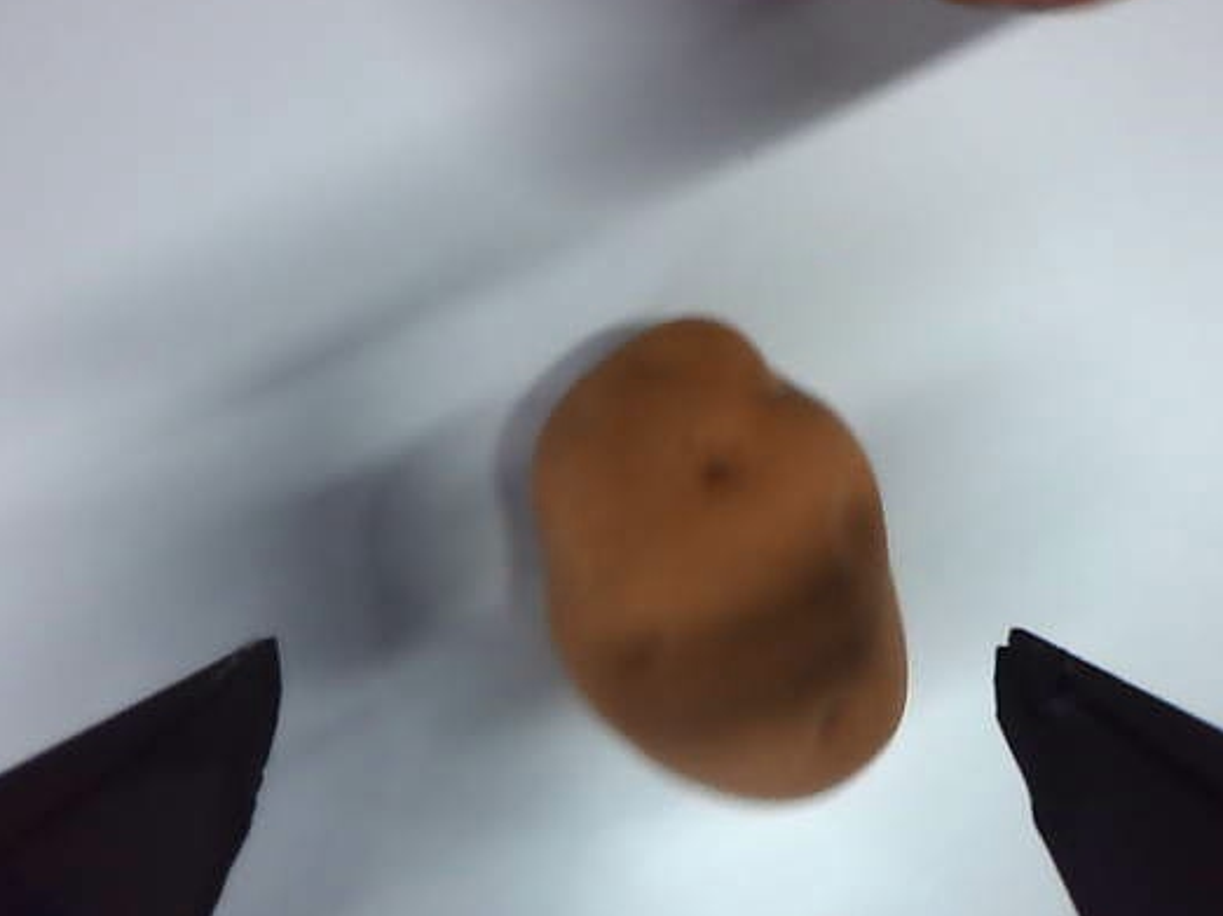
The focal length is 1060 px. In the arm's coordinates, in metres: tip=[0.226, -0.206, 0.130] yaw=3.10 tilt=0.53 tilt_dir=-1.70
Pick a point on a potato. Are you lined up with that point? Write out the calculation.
Potato: at (718, 556)
Where the gripper would land: (620, 658)
Error right in the picture ≈ 0.016 m
Error up in the picture ≈ 0.019 m
Picture right, in the arm's axes = (cos(yaw), sin(yaw)) = (cos(3.10), sin(3.10)) = (-0.999, 0.042)
Picture up, in the arm's axes = (-sin(yaw), cos(yaw)) = (-0.042, -0.999)
Move = error right · picture right + error up · picture up = 0.016 · (-0.999, 0.042) + 0.019 · (-0.042, -0.999) = (-0.017, -0.018) m
Target = tip + move = (0.226, -0.206) + (-0.017, -0.018) = (0.209, -0.224) m
Length of the move = √((-0.017)² + (-0.018)²) = 0.025 m
Lined up (within 0.02 m)? 0.025 ≥ 0.02, so no
